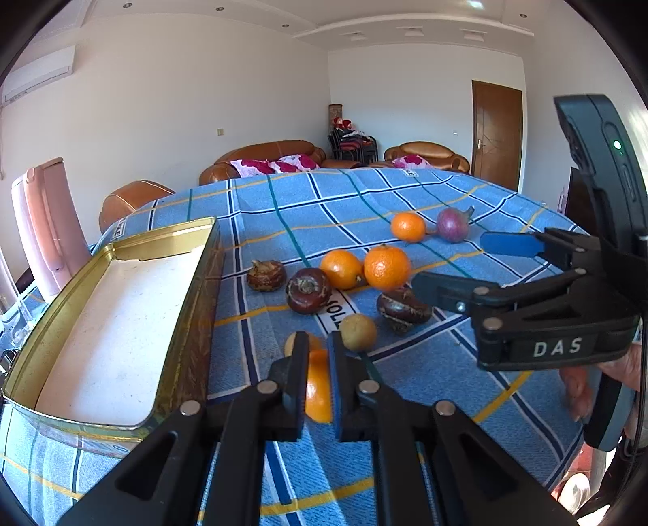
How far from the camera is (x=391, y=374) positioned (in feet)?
0.489

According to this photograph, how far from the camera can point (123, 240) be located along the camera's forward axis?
280 millimetres

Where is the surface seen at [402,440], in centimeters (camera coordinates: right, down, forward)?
(2.3, 4.4, 5.3)

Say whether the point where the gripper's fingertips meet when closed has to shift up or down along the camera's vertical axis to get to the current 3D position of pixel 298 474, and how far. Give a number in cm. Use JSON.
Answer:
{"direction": "down", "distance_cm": 6.6}

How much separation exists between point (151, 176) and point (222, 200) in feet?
7.479

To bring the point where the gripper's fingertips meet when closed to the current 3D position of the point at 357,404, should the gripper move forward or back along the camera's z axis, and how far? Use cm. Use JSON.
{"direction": "back", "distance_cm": 5.6}

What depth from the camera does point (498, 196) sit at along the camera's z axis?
15.03 inches

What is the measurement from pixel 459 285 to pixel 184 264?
0.302 meters

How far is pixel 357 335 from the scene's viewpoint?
160 millimetres

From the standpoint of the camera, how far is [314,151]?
3343 mm

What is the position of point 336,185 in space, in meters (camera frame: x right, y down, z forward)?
(0.037, -0.169, 0.440)

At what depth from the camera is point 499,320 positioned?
70mm

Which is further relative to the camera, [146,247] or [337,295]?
[146,247]

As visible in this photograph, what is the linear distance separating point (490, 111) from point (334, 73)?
9.283ft

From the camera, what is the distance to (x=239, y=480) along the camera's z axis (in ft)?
0.131

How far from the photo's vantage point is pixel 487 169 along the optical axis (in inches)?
120.95

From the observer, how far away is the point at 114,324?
0.191 metres

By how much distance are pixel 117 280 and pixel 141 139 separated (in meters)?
2.401

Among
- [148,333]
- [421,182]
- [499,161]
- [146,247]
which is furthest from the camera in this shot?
[499,161]

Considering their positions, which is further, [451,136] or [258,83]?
[451,136]

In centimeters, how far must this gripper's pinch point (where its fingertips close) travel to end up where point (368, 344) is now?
4.7

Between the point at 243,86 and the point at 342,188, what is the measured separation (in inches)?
122.45

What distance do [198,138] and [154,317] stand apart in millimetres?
2773

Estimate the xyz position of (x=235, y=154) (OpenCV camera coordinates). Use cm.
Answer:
(-92.6, -139.9, 247.6)

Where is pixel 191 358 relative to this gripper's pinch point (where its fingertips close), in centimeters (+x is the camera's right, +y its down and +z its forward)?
(-7.8, 1.7, 0.4)

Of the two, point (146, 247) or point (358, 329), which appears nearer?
point (358, 329)

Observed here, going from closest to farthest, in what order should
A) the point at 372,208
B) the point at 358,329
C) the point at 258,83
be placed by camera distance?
the point at 358,329
the point at 372,208
the point at 258,83
